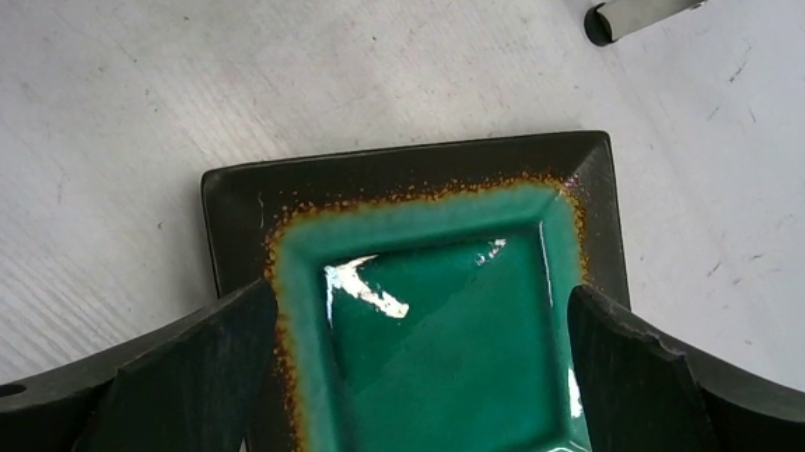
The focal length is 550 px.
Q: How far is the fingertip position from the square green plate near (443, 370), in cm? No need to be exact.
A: 13 centimetres
